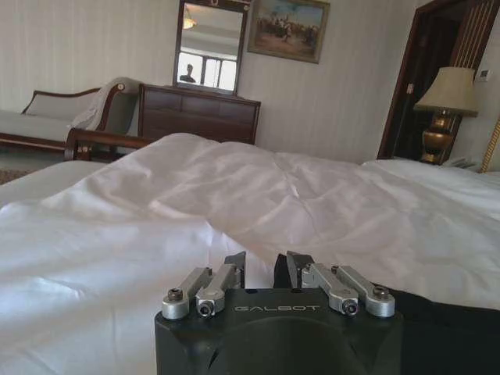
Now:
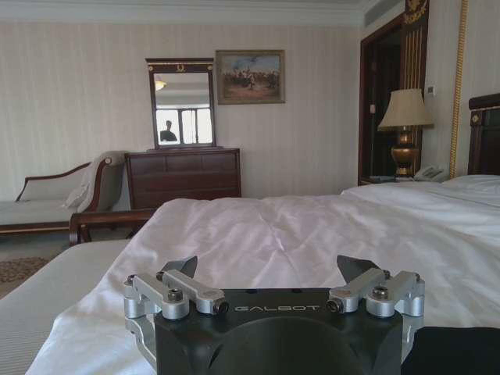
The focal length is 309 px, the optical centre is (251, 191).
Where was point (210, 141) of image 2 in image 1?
[231, 89]
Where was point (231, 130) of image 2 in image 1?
[256, 82]
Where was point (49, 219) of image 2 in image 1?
[52, 137]
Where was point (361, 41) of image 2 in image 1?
[416, 9]
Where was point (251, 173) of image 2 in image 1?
[268, 132]
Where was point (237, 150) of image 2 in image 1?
[258, 103]
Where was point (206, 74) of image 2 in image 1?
[241, 15]
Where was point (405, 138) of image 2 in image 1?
[441, 123]
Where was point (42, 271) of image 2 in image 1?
[27, 177]
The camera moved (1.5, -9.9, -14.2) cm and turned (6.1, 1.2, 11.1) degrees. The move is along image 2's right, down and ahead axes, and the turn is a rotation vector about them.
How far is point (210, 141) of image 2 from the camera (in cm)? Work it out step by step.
Match in image 1: (231, 89)
Lens distortion: small
Corrected for the turn = (231, 89) rotated by (-6.1, -1.2, -11.1) degrees = (210, 130)
Disparity in y = 130 - 141 = -11 px
Pixels from centre = 130 - 191 = -61 px
Depth = (focal length * move down - pixels from centre * move ahead) / disparity = (309 * (-9.9) - (-61) * (-14.2)) / (-11) = (-3059.1 - 866.2) / (-11) = -3925.3 / (-11) = 356.8 cm
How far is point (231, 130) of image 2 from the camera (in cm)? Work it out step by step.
Match in image 1: (256, 82)
Lens distortion: small
Corrected for the turn = (256, 82) rotated by (-6.1, -1.2, -11.1) degrees = (232, 119)
Disparity in y = 119 - 130 = -11 px
Pixels from centre = 119 - 191 = -72 px
Depth = (focal length * move down - pixels from centre * move ahead) / disparity = (309 * (-9.9) - (-72) * (-14.2)) / (-11) = (-3059.1 - 1022.4) / (-11) = -4081.5 / (-11) = 371.0 cm
